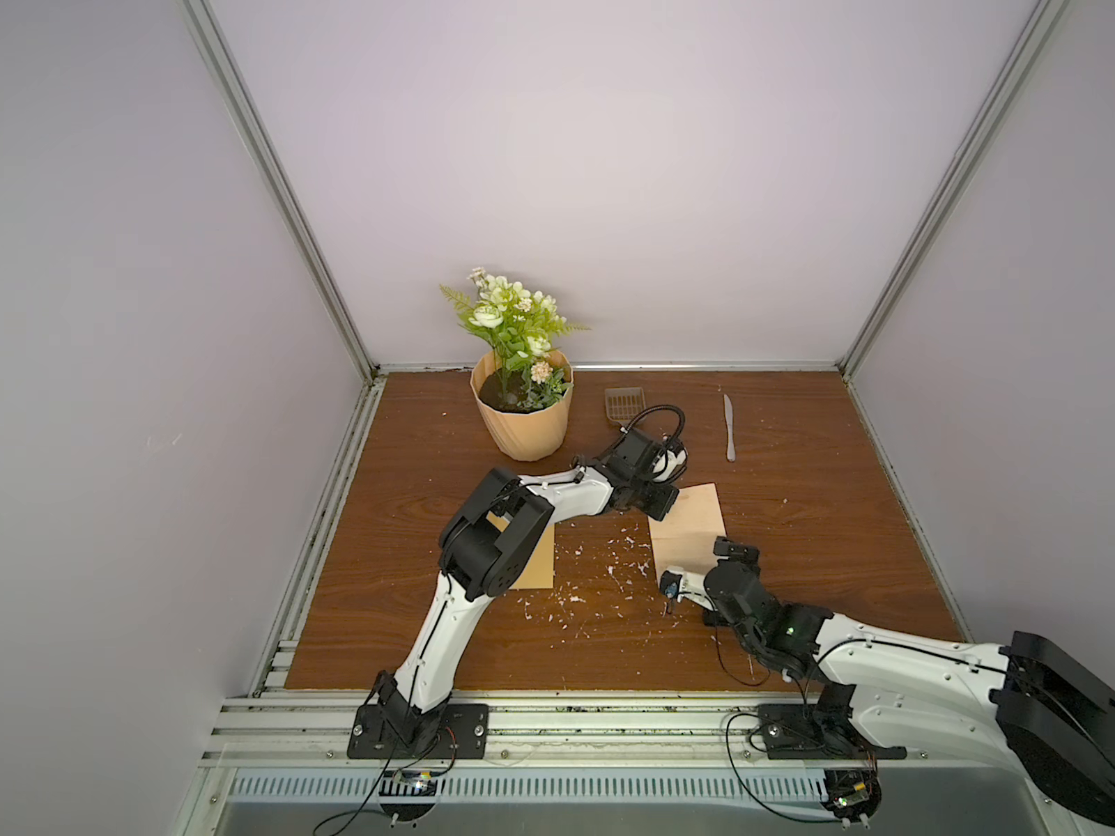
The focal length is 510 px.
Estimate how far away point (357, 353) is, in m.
1.199
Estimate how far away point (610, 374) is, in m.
1.226
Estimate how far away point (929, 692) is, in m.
0.500
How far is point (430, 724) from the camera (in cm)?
65.4
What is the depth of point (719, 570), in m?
0.687
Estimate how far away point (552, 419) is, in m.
0.936
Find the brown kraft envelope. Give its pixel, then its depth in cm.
(540, 568), 91.0 cm
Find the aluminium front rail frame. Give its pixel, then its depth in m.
(527, 731), 0.766 m
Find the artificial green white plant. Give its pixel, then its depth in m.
(520, 331), 0.881 m
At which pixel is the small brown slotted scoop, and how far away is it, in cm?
(625, 405), 115.9 cm
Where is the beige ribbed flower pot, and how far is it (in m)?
(520, 433), 0.970 m
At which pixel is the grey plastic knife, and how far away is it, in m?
(730, 447), 1.081 m
